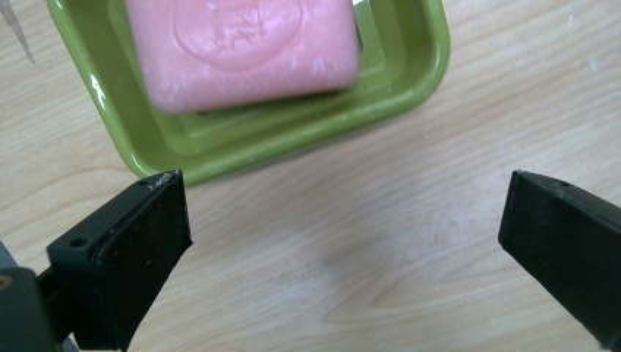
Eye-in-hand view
How far back from the lens is the worktop at pixel (366, 242) (centimetres)? Reply in plain English.
Answer:
Depth: 16.7 centimetres.
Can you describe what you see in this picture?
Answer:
I see a pink bar of soap in a green dish on a light wood-grain surface, with my two black gripper fingers open at the lower left and right.
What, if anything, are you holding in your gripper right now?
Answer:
Nothing; it's open and empty.
If you measured straight from the worktop at pixel (366, 242) to the point at (506, 276) with a ruler, what would you get (centimetres)? Reply in plain English.
Answer:
Best guess: 7.8 centimetres.
